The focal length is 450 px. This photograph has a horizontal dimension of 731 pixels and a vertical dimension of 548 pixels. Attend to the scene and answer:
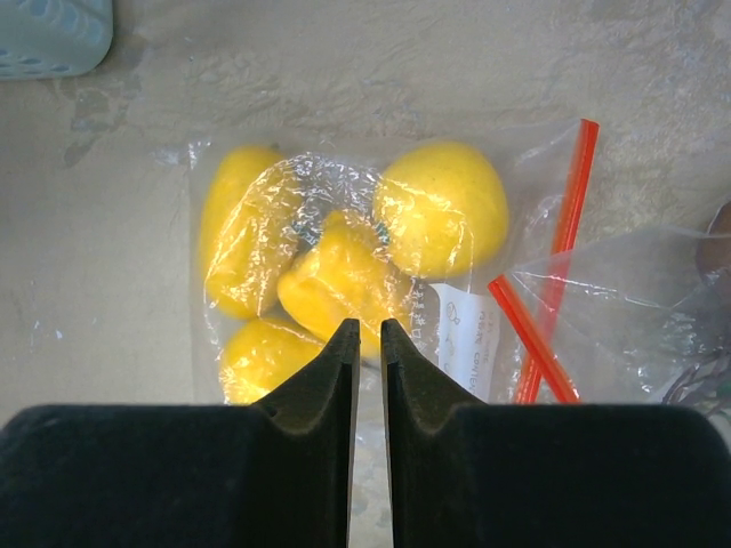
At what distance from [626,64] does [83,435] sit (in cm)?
34.0

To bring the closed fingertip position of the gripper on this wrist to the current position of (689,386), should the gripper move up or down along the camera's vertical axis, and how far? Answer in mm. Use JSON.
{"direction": "down", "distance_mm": 46}

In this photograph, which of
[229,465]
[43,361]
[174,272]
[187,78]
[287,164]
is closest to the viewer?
[229,465]

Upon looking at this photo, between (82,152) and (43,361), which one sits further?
(43,361)

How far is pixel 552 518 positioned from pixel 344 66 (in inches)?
12.65

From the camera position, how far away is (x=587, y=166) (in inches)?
10.36

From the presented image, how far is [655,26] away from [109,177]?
1.292 feet

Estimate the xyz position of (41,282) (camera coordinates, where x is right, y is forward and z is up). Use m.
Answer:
(-0.277, 0.370, -0.002)

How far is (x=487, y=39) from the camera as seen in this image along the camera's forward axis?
0.289 meters

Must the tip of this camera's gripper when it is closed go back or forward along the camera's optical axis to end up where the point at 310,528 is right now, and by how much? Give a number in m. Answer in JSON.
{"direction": "back", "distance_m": 0.087}

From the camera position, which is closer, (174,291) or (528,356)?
(528,356)

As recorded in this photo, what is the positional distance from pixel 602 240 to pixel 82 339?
1.354 feet

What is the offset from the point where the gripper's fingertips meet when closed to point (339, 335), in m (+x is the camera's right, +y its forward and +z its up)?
(-0.008, -0.022, 0.000)

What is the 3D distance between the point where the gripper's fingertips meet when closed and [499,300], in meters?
0.090

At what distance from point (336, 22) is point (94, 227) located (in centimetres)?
24.4

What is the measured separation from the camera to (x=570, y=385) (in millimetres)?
213

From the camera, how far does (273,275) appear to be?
0.908ft

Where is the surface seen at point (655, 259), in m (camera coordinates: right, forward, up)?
(0.186, 0.293, 0.013)

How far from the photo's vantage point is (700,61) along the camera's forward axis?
0.896 feet

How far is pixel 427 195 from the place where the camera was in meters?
0.236

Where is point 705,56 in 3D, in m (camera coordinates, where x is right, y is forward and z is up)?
(0.204, 0.272, 0.137)

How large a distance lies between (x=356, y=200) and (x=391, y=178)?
3.5 cm

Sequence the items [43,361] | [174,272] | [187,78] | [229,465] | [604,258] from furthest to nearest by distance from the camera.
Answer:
[43,361]
[174,272]
[187,78]
[604,258]
[229,465]

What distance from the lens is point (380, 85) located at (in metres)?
0.304

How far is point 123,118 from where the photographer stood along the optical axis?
1.099ft

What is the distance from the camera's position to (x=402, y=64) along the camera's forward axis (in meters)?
0.299

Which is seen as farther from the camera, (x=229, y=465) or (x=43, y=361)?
(x=43, y=361)
